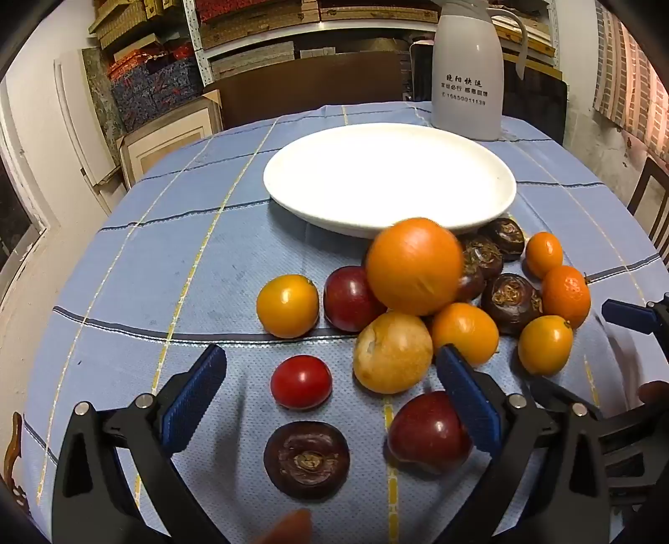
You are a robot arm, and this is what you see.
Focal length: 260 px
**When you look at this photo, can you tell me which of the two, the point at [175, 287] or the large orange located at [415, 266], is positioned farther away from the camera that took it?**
point at [175, 287]

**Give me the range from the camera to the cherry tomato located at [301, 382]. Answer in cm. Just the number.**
11.6

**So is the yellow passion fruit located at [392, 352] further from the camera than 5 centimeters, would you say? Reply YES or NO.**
YES

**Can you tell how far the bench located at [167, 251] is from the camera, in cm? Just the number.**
24.0

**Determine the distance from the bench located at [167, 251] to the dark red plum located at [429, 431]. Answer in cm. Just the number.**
28.2

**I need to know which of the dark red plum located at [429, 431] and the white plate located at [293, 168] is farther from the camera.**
white plate

